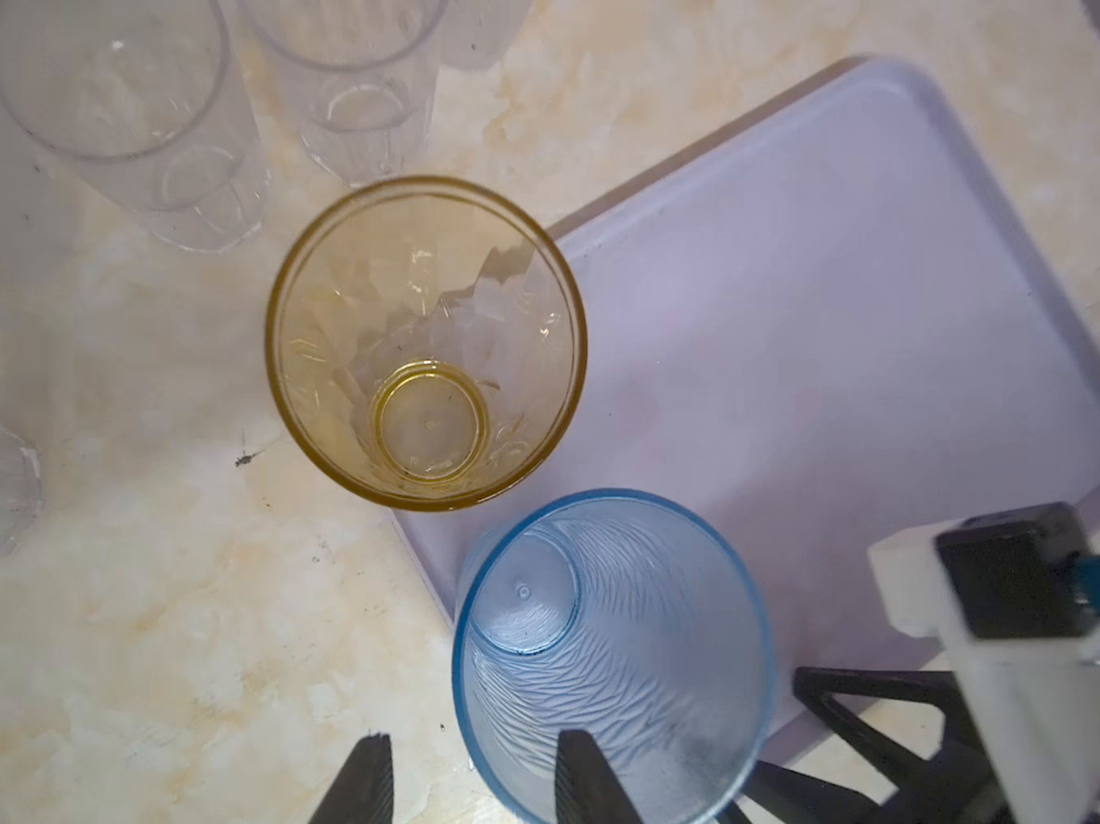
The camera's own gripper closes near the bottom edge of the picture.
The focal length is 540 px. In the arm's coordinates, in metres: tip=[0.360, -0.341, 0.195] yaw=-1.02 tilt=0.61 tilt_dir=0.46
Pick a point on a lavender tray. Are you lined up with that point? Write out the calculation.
Lavender tray: at (816, 336)
Spot straight below the gripper: (455, 707)
Offset right in the picture ≈ 0.206 m
Offset up in the picture ≈ 0.141 m
Picture right, in the arm's axes = (cos(yaw), sin(yaw)) = (cos(-1.02), sin(-1.02)) = (0.523, -0.852)
Picture up, in the arm's axes = (-sin(yaw), cos(yaw)) = (0.852, 0.523)
Move = offset right * picture right + offset up * picture up = 0.206 * (0.523, -0.852) + 0.141 * (0.852, 0.523) = (0.228, -0.102) m
Target = tip + move = (0.360, -0.341) + (0.228, -0.102) = (0.588, -0.443) m
Length of the move = sqrt(0.228^2 + (-0.102)^2) = 0.250 m
Lined up (within 0.02 m)? 0.250 >= 0.02, so no
